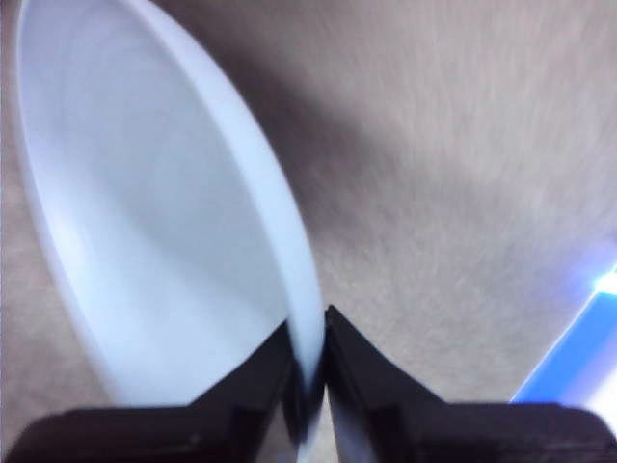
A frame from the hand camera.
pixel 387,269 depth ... 22.4 centimeters
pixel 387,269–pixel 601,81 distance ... 13.5 centimeters
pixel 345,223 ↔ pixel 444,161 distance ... 5.8 centimeters
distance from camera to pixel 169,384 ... 19.9 centimeters
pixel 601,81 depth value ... 20.8 centimeters
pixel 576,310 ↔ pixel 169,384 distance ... 19.6 centimeters
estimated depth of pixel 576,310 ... 21.4 centimeters
